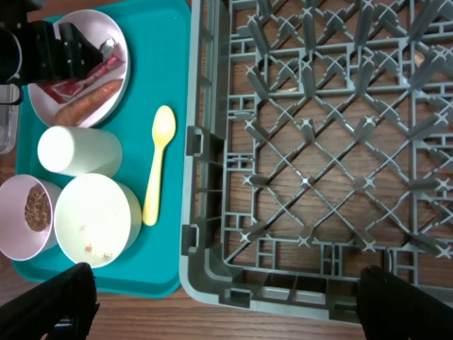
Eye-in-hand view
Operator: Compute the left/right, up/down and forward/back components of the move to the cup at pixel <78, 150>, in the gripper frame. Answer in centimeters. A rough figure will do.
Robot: 18 cm to the left, 6 cm down, 27 cm forward.
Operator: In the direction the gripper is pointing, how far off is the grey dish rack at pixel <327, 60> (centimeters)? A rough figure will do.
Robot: 30 cm.
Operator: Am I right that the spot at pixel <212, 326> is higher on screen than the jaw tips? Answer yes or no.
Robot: No.
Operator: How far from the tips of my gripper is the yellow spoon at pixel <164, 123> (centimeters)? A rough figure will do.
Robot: 34 cm.
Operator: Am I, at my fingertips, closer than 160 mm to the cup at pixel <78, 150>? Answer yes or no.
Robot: No.
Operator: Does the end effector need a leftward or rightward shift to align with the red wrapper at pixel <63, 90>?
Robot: Left.
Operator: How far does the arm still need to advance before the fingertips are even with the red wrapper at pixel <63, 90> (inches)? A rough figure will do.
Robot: 15 in.
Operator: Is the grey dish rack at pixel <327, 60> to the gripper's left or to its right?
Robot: Right.
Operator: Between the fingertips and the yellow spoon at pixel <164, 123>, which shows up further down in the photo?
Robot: The fingertips.
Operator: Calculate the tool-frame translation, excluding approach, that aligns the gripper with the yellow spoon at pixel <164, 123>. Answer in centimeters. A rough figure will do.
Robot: 8 cm to the left, 4 cm down.
